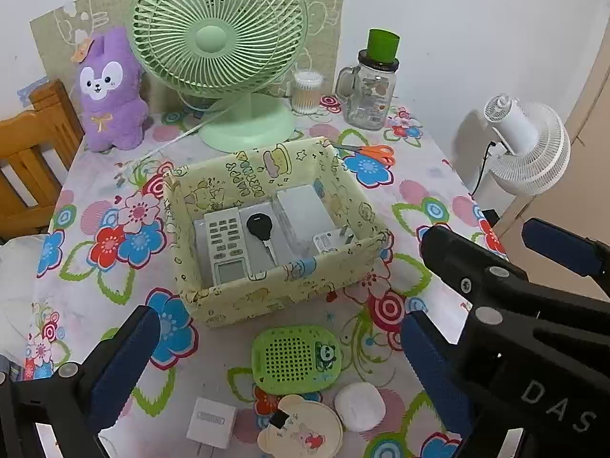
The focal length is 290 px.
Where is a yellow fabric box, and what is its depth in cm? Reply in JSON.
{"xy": [274, 301], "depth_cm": 27.9}
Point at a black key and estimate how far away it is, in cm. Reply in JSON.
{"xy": [260, 227], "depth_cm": 36.7}
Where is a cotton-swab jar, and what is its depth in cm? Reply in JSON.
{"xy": [306, 92], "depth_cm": 49.7}
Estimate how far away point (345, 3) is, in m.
0.427
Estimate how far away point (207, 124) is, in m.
0.485
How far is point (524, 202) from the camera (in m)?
1.009
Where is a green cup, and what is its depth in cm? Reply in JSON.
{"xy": [383, 46], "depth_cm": 38.2}
